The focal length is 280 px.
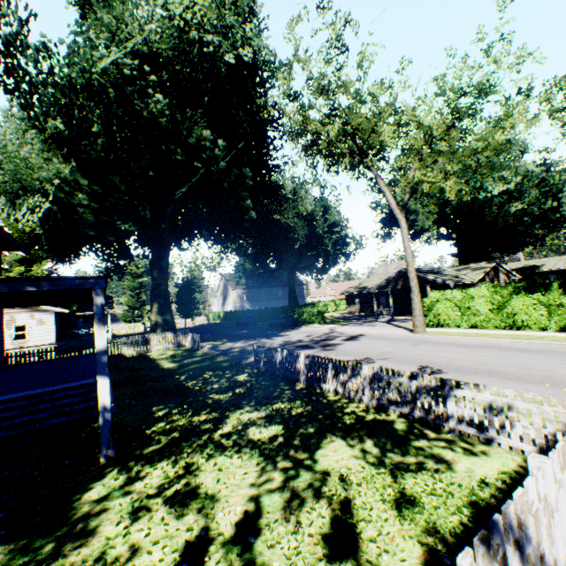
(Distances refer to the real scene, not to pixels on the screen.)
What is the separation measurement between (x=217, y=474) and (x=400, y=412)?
5.05m

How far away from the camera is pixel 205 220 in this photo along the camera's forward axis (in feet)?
70.1

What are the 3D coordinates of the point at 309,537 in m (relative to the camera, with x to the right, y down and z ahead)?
(0.38, 3.73, 4.15)

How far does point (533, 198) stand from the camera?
34000mm

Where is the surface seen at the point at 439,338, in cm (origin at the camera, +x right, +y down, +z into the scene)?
(1047, 369, 1888)

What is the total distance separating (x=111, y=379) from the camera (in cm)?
1566

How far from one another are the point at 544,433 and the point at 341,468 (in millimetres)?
4504

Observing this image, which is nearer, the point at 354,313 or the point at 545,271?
the point at 354,313

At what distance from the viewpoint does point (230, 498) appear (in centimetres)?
516

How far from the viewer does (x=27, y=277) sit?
695cm

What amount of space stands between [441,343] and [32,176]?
2902 cm

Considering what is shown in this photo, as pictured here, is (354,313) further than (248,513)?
Yes

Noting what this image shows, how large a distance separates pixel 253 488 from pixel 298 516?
116 centimetres

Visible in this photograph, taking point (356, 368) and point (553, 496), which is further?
point (356, 368)

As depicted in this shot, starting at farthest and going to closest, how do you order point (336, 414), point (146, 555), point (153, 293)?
point (153, 293)
point (336, 414)
point (146, 555)

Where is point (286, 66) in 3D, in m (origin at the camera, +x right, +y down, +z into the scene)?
(0.26, -14.21, 18.59)

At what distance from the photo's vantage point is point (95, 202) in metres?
20.8

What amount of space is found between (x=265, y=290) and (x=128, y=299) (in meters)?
30.3

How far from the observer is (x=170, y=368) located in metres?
17.3

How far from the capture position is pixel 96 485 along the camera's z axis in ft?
19.5

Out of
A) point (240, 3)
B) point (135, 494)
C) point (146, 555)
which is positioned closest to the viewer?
point (146, 555)

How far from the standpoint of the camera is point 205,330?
142 feet

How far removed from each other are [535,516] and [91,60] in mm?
21539
